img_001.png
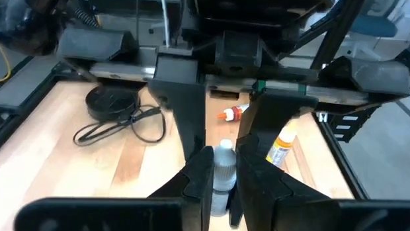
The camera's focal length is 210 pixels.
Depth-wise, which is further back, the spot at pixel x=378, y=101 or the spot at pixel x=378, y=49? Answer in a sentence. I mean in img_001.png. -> Comparing the spot at pixel x=378, y=101 with the spot at pixel x=378, y=49, the object at greater depth is the spot at pixel x=378, y=49.
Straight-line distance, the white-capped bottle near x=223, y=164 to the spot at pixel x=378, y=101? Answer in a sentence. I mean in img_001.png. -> The distance from the white-capped bottle near x=223, y=164 to the spot at pixel x=378, y=101 is 0.10 m.
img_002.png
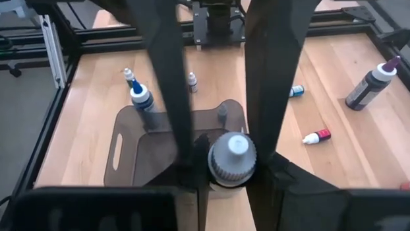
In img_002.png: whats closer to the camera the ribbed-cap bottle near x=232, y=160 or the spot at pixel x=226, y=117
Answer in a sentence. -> Out of the ribbed-cap bottle near x=232, y=160 and the spot at pixel x=226, y=117, closest to the camera is the ribbed-cap bottle near x=232, y=160.
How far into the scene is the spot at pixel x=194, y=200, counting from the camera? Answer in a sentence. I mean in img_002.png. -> The spot at pixel x=194, y=200 has a depth from the camera of 0.06 m.
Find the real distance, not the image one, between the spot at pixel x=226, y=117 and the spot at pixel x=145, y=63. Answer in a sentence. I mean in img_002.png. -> The actual distance between the spot at pixel x=226, y=117 and the spot at pixel x=145, y=63 is close to 0.26 m.
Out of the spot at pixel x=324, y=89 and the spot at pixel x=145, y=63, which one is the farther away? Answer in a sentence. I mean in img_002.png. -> Of the spot at pixel x=324, y=89 and the spot at pixel x=145, y=63, the one sitting further away is the spot at pixel x=145, y=63.
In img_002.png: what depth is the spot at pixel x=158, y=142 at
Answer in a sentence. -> The estimated depth of the spot at pixel x=158, y=142 from the camera is 0.39 m.
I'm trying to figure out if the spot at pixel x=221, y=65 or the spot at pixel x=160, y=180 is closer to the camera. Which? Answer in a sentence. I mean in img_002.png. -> Looking at the spot at pixel x=221, y=65 and the spot at pixel x=160, y=180, the camera sits closer to the spot at pixel x=160, y=180.
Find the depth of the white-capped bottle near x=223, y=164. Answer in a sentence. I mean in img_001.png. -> The white-capped bottle near x=223, y=164 lies at roughly 0.11 m from the camera.
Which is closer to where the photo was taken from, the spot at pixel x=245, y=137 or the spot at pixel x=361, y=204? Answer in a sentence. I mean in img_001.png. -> The spot at pixel x=245, y=137 and the spot at pixel x=361, y=204 differ in depth, and the closer of them is the spot at pixel x=361, y=204.
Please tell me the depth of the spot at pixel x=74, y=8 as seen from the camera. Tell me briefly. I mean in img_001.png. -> The depth of the spot at pixel x=74, y=8 is 0.39 m.
